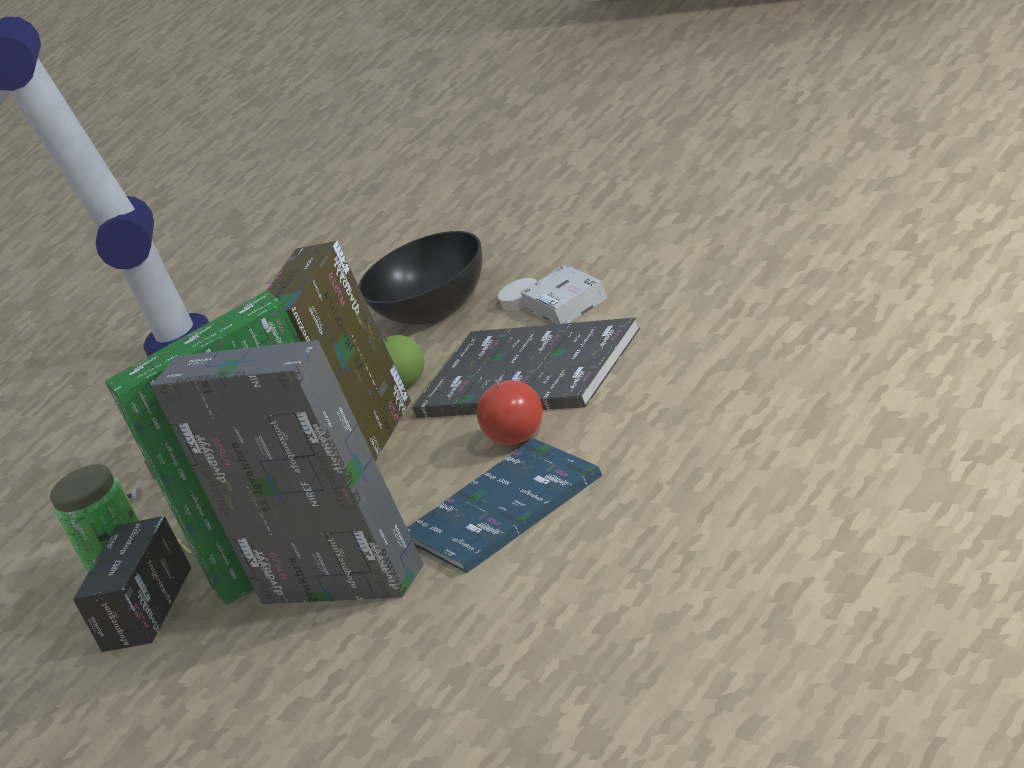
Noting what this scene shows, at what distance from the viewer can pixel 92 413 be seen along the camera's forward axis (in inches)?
135.21

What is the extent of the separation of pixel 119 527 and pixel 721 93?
1.08 m

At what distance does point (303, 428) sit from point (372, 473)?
10.1 centimetres

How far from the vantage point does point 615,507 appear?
9.052 ft

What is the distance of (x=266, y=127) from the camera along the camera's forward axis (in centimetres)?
408.9

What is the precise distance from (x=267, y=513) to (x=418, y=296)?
1.747 ft

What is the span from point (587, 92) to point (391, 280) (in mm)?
536

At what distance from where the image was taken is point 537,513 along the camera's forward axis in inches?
109.79

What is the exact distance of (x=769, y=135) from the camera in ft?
11.13

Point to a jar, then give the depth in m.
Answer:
(90, 509), 2.975 m

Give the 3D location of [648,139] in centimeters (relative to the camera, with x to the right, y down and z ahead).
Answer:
(18.1, -32.4, 352.1)

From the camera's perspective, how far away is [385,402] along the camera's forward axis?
10.095 ft

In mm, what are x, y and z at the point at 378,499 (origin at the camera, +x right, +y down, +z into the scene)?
(-138, 119, 2740)

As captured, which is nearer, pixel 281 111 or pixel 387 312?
pixel 387 312

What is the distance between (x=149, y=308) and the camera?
11.247ft

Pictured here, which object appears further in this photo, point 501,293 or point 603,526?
point 501,293

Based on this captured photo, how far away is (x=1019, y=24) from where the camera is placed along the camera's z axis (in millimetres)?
3399

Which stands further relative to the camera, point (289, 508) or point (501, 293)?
point (501, 293)
